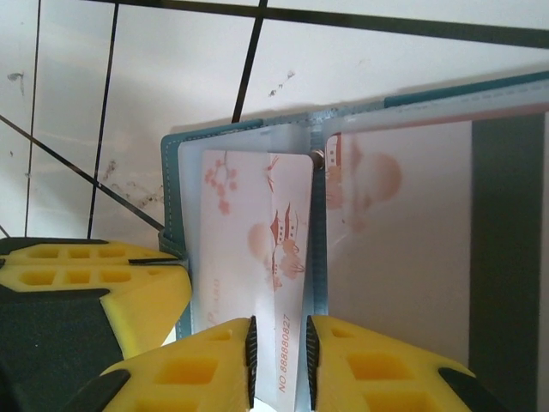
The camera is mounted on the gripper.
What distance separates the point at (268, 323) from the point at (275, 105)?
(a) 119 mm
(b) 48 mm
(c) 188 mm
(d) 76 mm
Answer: d
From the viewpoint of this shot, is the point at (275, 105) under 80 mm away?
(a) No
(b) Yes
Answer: a
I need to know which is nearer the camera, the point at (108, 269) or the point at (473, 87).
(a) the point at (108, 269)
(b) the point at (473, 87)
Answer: b
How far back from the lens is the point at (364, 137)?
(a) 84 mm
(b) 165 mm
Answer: a
